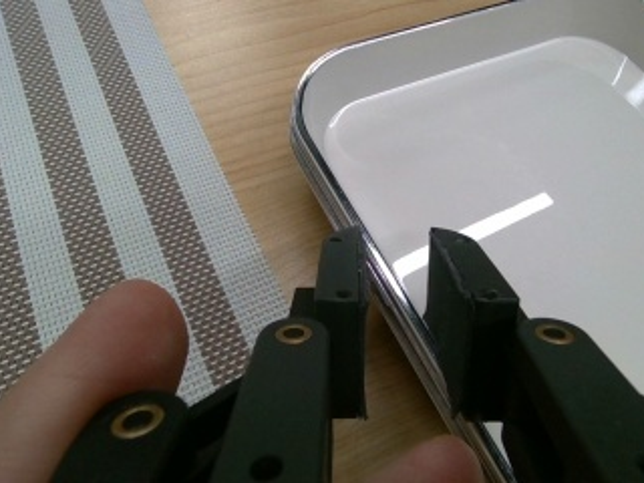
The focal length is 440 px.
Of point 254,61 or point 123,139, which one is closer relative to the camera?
point 123,139

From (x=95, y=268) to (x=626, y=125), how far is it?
19.1 cm

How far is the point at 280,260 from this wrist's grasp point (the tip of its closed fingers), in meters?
0.037

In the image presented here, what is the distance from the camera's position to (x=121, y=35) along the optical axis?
0.569 ft

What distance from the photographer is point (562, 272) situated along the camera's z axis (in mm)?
124

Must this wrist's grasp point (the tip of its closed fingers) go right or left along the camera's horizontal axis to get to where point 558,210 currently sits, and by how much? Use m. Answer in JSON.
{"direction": "right", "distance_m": 0.059}

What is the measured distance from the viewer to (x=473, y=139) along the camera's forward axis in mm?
156

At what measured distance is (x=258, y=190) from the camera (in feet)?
0.474

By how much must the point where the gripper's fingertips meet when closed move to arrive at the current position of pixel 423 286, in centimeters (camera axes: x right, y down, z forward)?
(0.8, 0.5, 0.4)

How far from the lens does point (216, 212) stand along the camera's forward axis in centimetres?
13.9

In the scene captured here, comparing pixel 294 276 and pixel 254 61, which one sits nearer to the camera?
pixel 294 276

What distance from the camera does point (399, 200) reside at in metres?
0.135

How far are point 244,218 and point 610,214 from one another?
4.75 inches

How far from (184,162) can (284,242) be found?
0.044 m

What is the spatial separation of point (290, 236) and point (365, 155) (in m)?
0.037

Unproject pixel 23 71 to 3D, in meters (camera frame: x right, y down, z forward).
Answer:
(-0.103, -0.059, 0.159)

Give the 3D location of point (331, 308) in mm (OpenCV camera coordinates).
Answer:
(2, 11, 71)

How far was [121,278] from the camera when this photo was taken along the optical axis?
12.5 centimetres

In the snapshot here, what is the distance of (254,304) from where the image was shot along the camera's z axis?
125 millimetres

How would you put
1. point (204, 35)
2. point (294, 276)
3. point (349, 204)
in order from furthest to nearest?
point (204, 35), point (294, 276), point (349, 204)

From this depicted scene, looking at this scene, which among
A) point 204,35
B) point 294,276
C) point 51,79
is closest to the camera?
point 294,276

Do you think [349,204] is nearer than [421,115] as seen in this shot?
Yes

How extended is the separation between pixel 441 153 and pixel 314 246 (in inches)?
2.20

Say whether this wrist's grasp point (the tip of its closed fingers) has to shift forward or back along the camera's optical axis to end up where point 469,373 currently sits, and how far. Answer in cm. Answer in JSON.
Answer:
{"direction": "back", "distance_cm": 4.3}

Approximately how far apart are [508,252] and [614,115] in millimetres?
86

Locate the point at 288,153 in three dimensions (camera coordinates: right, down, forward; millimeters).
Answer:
(-11, -30, 153)

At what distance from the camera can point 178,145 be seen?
150 millimetres
